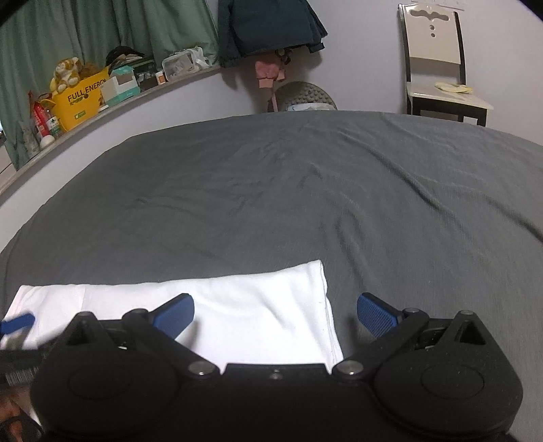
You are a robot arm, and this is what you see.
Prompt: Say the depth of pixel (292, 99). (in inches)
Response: The camera is 62.9 in from pixel (292, 99).

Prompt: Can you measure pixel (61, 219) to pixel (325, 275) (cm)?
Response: ~59.9 cm

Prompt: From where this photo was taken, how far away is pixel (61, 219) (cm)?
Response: About 43.4 cm from the camera.

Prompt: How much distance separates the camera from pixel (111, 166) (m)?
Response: 0.601 m, roughly.

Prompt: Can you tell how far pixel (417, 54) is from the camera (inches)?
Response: Estimated at 41.5 in.

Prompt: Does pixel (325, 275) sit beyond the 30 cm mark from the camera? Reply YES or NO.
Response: NO

